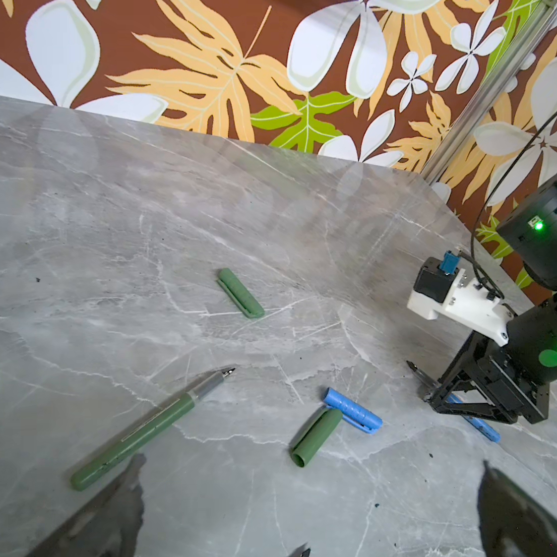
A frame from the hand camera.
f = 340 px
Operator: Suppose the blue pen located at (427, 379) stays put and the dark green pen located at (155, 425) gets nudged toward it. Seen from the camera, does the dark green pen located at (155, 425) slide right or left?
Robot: right
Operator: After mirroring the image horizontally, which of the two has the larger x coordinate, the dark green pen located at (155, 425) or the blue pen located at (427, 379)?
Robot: the dark green pen
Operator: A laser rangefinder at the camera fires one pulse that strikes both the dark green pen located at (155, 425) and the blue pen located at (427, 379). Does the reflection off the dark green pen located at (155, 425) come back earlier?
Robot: yes
